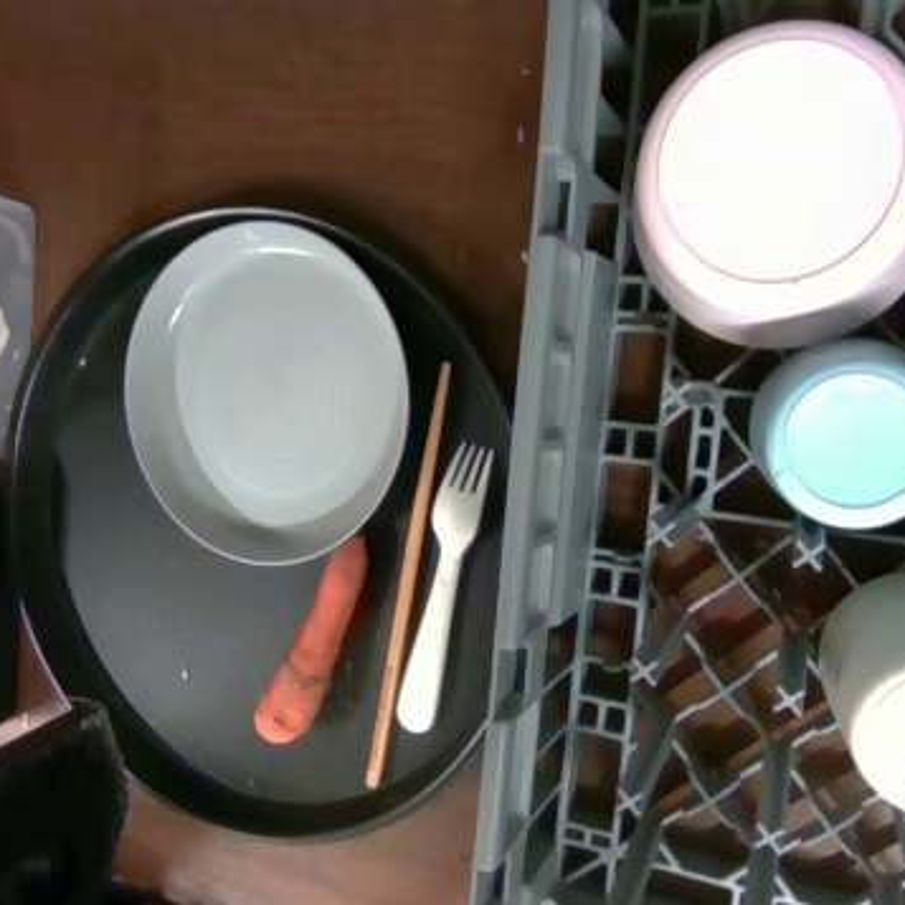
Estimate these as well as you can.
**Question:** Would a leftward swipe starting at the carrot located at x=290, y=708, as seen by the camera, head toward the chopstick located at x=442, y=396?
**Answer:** no

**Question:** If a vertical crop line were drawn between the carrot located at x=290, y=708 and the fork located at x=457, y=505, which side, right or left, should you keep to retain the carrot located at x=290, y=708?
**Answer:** left

